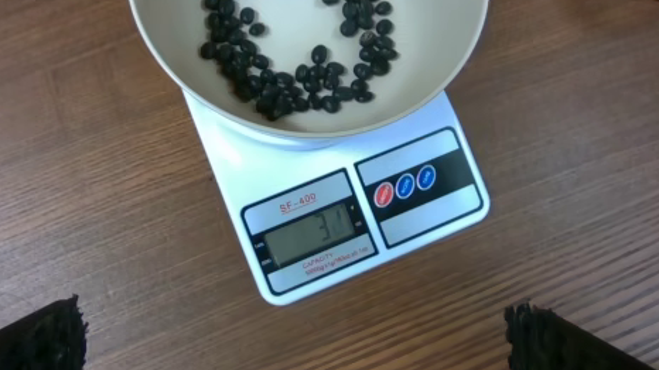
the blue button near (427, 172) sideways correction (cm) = right by 7.4
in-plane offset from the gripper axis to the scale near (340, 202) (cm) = right by 1.9, then down by 6.7
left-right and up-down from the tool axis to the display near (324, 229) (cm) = right by 1.0, then down by 8.1
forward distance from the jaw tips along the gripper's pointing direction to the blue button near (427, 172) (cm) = 18.0
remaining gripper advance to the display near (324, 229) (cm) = 15.7
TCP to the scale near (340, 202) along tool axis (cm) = 16.5
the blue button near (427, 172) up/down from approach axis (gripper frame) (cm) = down by 5.5
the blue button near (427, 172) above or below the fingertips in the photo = above
